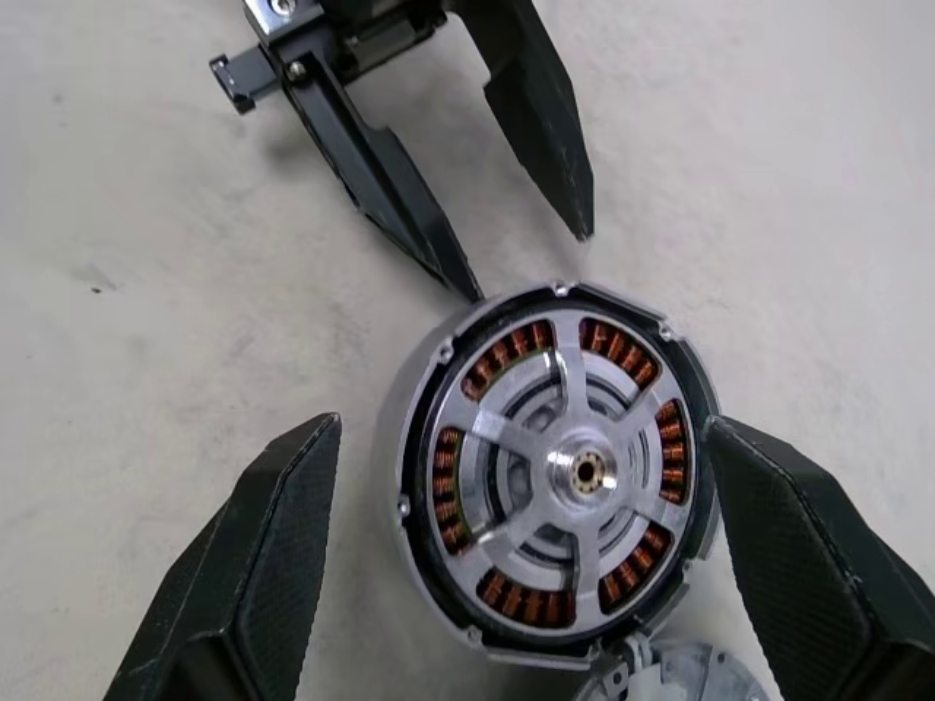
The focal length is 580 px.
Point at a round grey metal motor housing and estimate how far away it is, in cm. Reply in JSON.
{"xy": [552, 507], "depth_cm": 12.1}
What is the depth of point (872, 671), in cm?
6.2
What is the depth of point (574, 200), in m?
0.16
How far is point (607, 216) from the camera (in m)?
0.21
